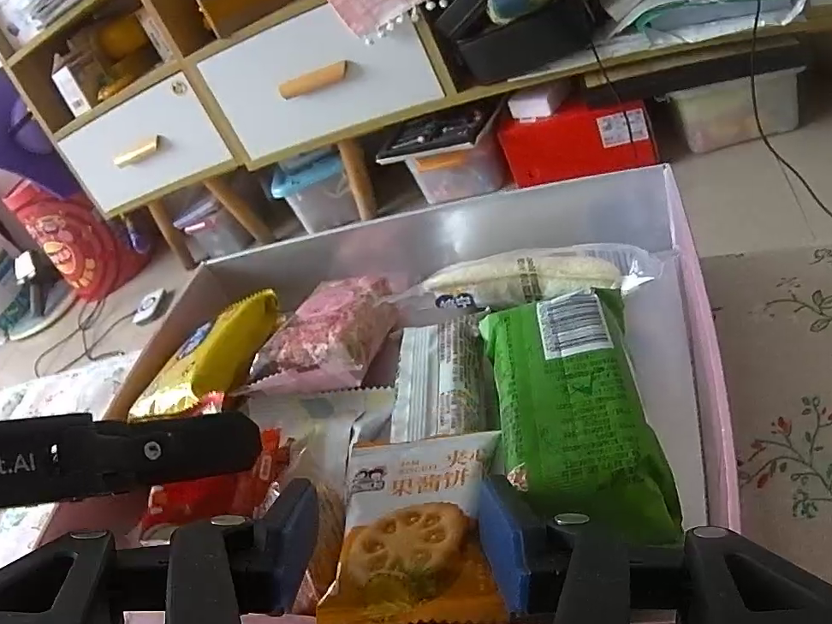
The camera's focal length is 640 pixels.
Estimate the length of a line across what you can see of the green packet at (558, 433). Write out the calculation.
Physical span ~ 4.2 cm
Opposite edges: (502, 447), (643, 413)
Span in the image = sqrt((643 - 502)**2 + (447 - 413)**2) = 145 px
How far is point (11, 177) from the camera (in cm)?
150.6
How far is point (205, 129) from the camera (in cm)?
102.5
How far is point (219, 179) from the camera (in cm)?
113.9
